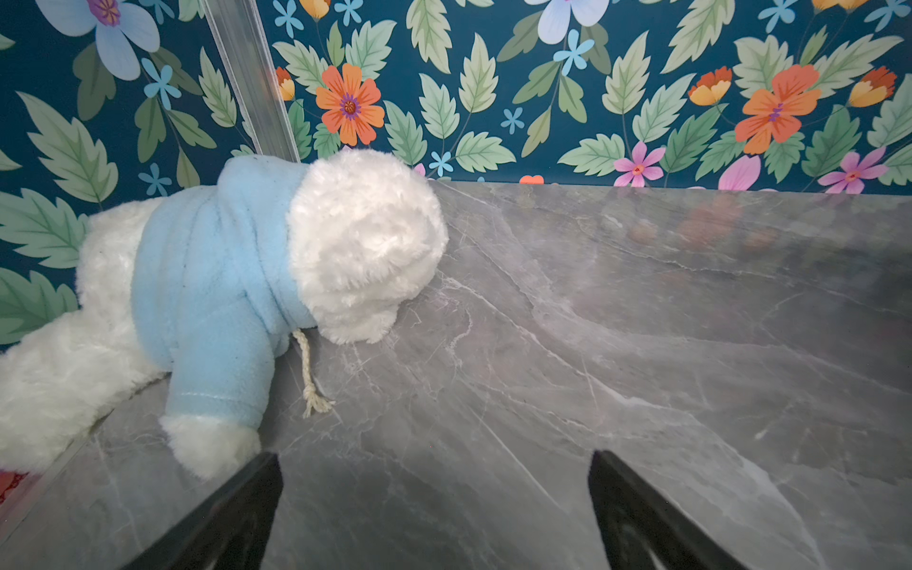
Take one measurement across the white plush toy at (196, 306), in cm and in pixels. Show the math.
True size: about 13.2 cm
Edges: (108, 211), (269, 385)
Size in pixels = sqrt((269 - 108)^2 + (385 - 211)^2) = 237 px
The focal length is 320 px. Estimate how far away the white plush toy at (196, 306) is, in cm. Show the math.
Depth = focal length * true size / size in pixels = 320 * 13.2 / 237 = 17.8 cm
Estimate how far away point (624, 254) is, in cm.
30.0
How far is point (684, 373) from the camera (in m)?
0.210
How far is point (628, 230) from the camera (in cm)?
33.1
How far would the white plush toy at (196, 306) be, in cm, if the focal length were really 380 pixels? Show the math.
Depth = focal length * true size / size in pixels = 380 * 13.2 / 237 = 21.2 cm
